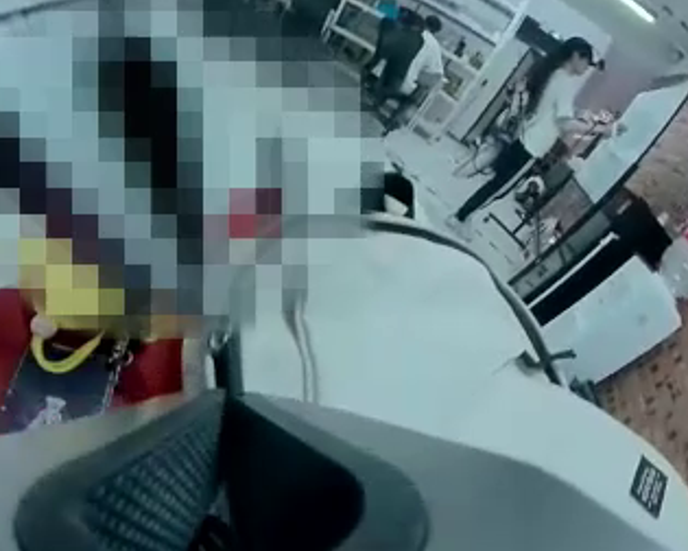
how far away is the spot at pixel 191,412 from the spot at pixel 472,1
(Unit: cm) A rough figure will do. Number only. 470
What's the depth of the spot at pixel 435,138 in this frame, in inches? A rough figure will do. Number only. 157
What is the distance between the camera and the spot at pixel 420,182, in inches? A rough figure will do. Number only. 108
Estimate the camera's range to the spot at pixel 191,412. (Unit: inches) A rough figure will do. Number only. 3
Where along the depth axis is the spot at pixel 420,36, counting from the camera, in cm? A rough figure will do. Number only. 250
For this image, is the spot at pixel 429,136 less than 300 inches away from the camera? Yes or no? yes
